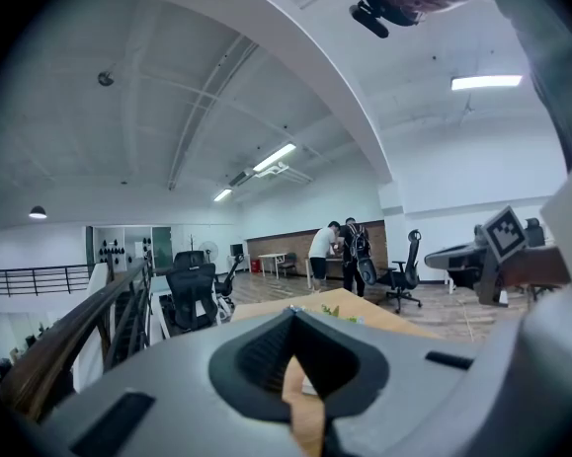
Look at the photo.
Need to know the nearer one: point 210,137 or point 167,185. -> point 210,137
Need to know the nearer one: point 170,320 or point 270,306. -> point 270,306
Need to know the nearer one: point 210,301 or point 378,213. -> point 210,301
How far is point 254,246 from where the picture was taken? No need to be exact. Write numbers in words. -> nineteen feet
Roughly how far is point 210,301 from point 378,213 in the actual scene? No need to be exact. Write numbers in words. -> eleven feet
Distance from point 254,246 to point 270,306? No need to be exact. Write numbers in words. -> seventeen feet
